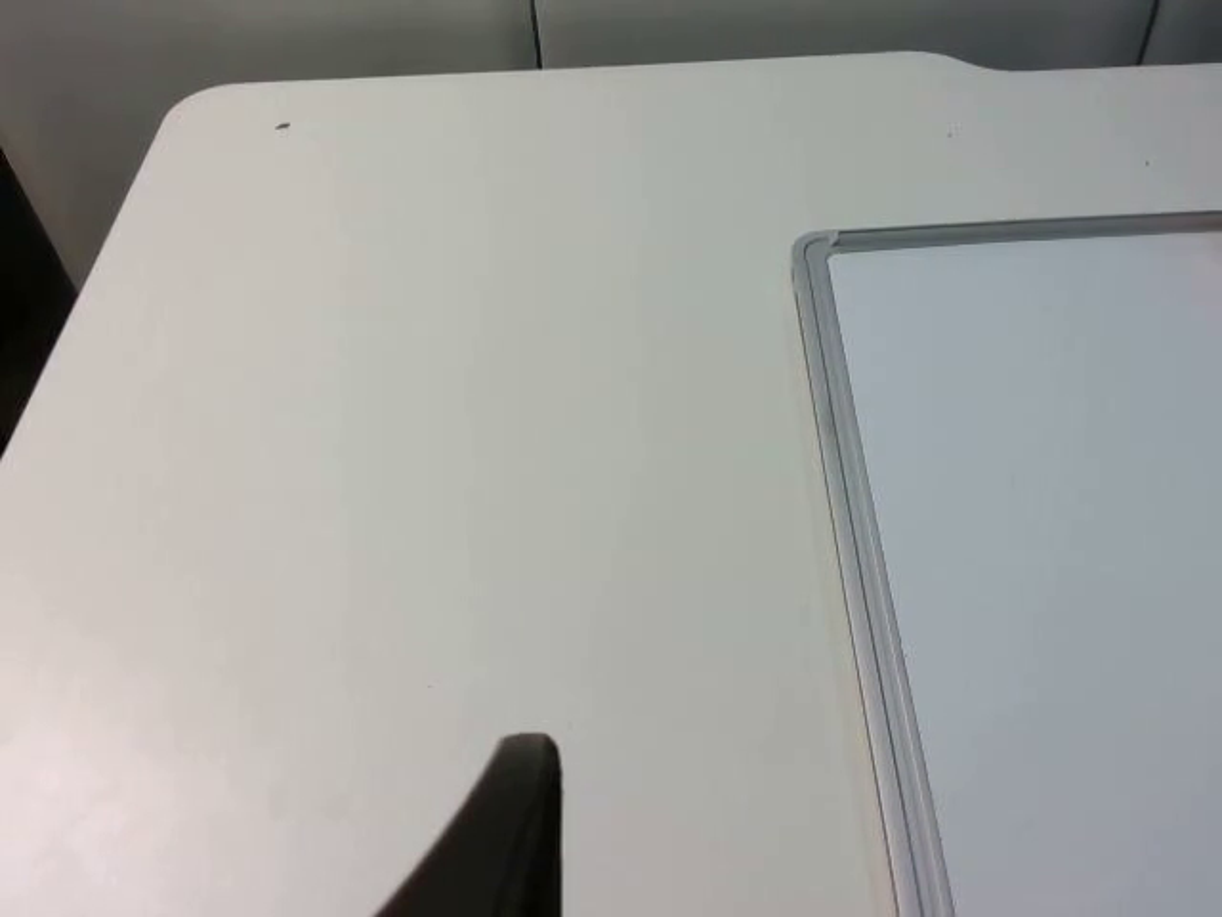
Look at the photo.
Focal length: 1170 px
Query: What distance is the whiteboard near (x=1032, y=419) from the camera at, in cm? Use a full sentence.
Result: As far as I can tell, the whiteboard near (x=1032, y=419) is 52.2 centimetres from the camera.
